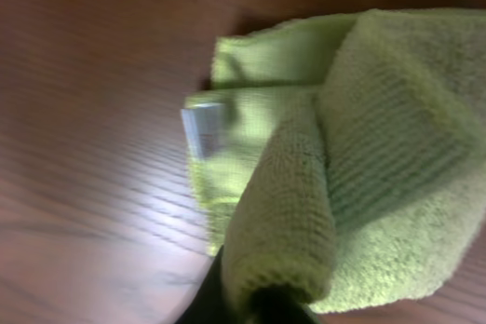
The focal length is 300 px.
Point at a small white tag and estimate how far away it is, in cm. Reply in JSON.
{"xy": [203, 116], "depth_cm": 15.2}
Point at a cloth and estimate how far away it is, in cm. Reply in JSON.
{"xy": [377, 98], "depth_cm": 10.1}
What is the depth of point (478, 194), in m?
0.100
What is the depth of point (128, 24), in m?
0.148
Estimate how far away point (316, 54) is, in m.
0.141
